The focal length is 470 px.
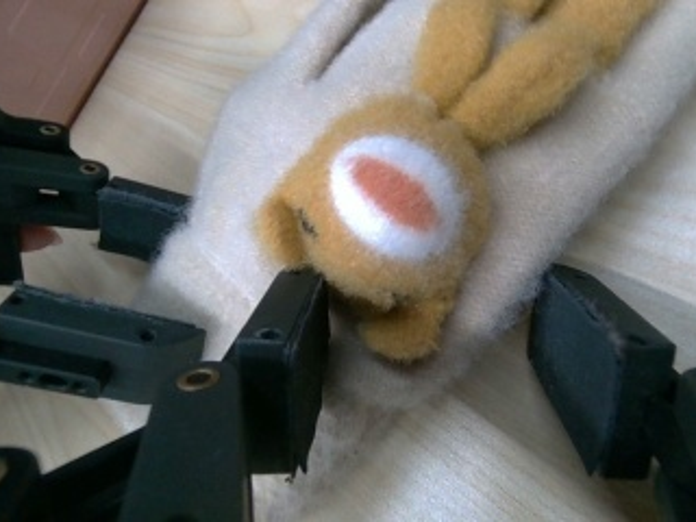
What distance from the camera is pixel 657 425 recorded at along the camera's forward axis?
62 mm

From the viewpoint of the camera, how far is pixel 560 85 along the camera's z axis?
76mm

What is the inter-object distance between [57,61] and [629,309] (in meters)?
0.26

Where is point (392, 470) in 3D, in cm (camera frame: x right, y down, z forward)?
(1.1, 5.2, 11.6)

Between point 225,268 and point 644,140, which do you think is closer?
point 644,140

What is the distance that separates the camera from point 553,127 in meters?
0.08

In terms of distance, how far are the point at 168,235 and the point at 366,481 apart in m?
0.08

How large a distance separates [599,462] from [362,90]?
7.6cm

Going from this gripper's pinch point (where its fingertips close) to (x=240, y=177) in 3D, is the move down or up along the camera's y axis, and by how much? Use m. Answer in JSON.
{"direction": "up", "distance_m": 0.025}

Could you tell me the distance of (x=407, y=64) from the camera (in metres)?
0.09

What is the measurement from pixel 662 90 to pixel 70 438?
0.21 metres

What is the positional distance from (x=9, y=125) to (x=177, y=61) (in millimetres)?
99

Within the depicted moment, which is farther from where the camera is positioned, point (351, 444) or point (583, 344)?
point (351, 444)

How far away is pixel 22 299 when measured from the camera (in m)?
0.11

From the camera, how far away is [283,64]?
10.1cm

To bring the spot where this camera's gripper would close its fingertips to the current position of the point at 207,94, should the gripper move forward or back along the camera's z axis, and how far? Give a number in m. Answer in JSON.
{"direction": "forward", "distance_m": 0.090}

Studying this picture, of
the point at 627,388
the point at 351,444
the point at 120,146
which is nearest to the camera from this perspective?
the point at 627,388

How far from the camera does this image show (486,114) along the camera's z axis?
0.261 feet

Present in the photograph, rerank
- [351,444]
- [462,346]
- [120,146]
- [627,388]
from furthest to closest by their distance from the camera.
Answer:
[120,146] > [351,444] > [462,346] > [627,388]

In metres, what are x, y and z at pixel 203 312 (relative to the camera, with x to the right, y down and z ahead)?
(-0.032, 0.012, 0.110)

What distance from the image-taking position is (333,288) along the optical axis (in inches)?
3.49

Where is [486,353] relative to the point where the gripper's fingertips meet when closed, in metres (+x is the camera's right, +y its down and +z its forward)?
(0.016, 0.016, 0.001)

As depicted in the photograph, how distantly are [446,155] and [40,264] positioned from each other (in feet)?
0.72

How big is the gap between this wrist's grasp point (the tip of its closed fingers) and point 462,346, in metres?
0.03

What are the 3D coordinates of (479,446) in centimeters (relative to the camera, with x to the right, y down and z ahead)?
(3.0, 4.3, 10.7)

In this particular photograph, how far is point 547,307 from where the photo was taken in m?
0.09
